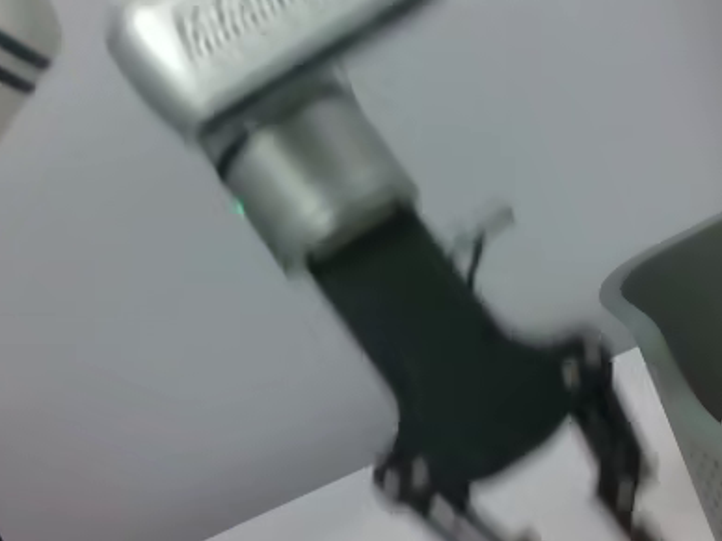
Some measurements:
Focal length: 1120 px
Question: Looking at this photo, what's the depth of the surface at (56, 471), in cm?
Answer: Roughly 93.2 centimetres

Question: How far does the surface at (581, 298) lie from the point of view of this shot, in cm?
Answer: Roughly 94.9 centimetres

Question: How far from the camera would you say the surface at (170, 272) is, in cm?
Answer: Roughly 89.3 centimetres

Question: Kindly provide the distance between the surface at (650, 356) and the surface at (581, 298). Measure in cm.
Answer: Roughly 47.3 centimetres

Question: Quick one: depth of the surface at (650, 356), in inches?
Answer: Roughly 18.9 inches

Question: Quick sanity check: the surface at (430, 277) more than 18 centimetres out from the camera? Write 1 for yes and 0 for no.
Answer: 1

